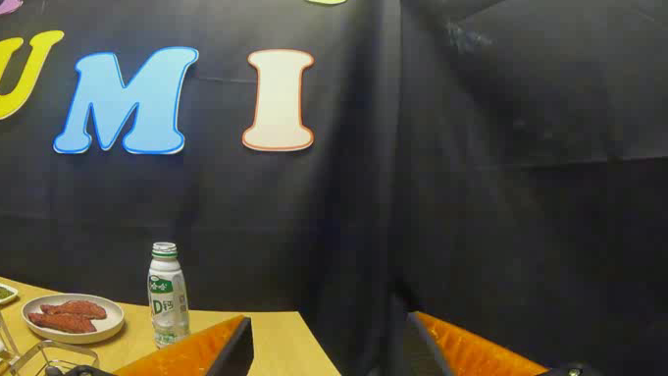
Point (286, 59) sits 29.5 inches from the camera.
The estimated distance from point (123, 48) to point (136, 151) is 13.0 inches.
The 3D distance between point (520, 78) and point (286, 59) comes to 21.6 inches.
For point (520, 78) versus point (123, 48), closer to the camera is point (520, 78).
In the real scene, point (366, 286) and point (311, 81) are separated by 23.4 inches, point to point.
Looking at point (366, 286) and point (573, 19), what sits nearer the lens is point (573, 19).
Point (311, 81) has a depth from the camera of 30.1 inches.
